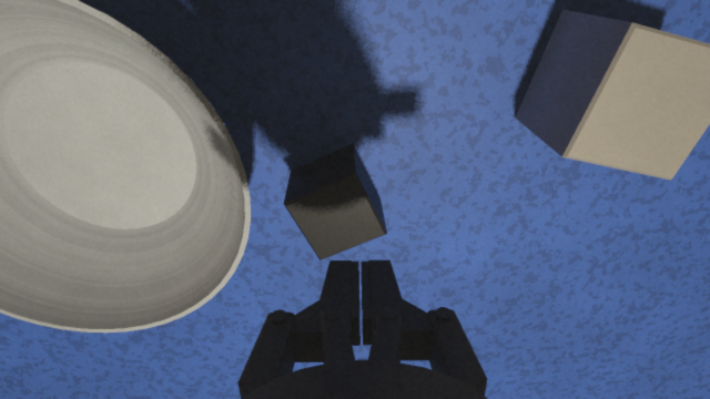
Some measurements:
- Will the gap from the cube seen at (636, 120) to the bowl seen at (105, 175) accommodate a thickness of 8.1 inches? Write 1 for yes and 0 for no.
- 0
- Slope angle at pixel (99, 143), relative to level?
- about 0°
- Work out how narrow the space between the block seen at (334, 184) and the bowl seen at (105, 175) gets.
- about 0.6 inches
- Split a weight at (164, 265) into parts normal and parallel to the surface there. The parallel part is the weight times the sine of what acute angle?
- about 49°
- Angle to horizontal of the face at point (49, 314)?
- about 69°
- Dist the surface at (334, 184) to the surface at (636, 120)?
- about 4.8 inches
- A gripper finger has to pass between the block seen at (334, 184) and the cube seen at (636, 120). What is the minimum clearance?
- about 3.1 inches
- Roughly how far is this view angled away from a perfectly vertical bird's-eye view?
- about 30°
